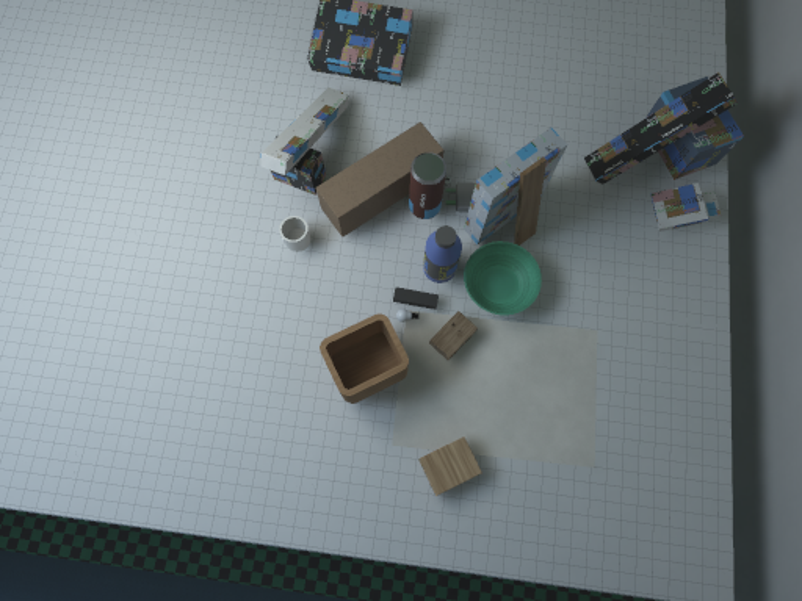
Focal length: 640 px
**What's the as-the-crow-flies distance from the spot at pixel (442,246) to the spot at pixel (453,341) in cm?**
15.8

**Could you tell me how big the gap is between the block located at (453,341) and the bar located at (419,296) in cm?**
2.9

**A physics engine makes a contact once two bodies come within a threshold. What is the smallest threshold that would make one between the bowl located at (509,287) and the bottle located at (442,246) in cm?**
1.2

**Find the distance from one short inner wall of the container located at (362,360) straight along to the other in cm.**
9.1

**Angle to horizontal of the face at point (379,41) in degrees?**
10

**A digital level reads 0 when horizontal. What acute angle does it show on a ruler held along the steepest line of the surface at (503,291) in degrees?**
1

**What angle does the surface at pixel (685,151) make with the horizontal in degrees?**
90

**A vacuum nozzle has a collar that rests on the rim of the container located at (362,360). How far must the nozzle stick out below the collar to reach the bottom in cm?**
7.7

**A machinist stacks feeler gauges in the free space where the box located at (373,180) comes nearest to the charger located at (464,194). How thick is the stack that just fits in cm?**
3.1

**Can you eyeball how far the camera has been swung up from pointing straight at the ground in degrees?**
16

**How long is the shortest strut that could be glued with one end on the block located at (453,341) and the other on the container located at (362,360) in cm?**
4.8

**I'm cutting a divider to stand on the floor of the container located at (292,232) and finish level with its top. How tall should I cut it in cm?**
4.0

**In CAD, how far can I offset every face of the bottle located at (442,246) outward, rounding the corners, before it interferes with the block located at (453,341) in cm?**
5.7

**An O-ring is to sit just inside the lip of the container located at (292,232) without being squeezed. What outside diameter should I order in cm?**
3.8

